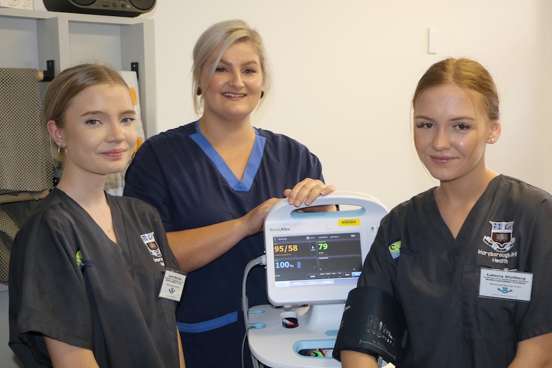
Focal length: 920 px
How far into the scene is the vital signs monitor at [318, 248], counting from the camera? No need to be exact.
1.8 metres

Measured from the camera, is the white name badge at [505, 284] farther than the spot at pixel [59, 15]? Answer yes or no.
no

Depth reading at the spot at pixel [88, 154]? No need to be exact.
1.7 metres

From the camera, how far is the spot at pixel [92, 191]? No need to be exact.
1.8 metres

